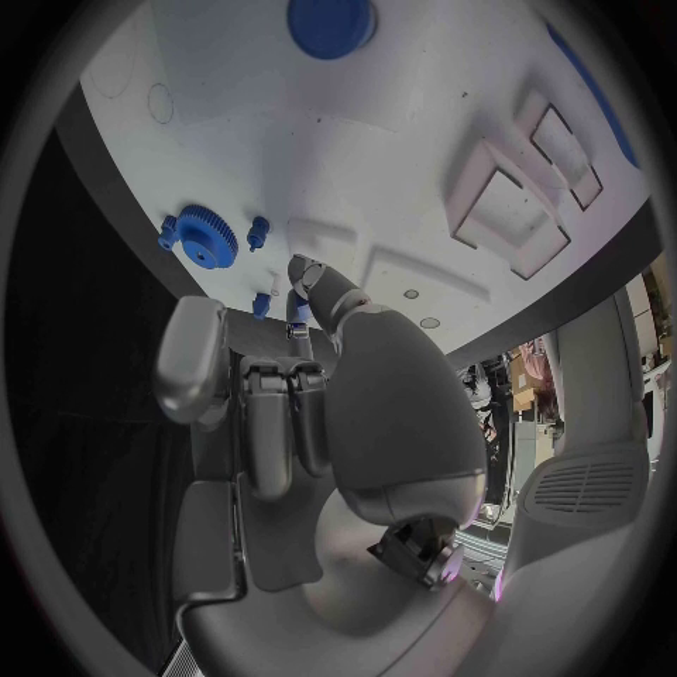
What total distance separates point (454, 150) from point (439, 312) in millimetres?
126

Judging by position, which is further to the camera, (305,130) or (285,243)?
(285,243)

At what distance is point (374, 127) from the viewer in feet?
0.20

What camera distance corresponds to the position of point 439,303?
0.511ft

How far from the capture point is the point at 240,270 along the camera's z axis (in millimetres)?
188

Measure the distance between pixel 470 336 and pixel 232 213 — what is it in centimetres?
27.3

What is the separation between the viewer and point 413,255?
5.06 inches

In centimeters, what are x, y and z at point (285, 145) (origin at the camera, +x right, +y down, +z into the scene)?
(-2.5, -8.0, 7.8)

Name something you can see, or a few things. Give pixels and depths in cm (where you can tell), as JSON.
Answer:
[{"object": "small blue peg", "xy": [303, 310]}, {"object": "blue gear", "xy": [206, 234], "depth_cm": 12.8}]

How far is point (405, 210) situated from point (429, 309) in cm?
9.2

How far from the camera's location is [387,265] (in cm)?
13.5

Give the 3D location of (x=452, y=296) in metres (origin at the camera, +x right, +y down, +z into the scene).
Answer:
(0.102, -0.028, 0.143)

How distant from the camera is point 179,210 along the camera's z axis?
12.0cm

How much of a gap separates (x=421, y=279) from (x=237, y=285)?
0.679 ft

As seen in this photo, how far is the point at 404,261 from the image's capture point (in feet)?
0.43

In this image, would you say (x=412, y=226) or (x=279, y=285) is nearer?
(x=412, y=226)

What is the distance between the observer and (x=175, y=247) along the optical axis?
0.17 meters

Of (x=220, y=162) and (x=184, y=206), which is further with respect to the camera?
(x=184, y=206)
